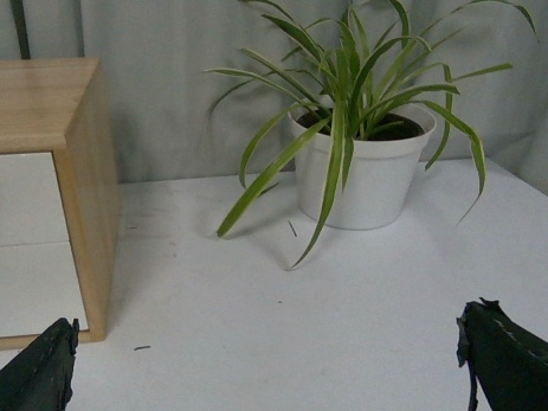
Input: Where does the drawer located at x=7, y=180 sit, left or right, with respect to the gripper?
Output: left
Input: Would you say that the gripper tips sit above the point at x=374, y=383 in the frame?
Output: yes
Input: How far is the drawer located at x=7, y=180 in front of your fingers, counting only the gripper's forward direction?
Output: 0.240 meters
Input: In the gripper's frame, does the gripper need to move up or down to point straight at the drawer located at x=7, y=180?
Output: down
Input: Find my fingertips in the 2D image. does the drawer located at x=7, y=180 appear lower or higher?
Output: higher
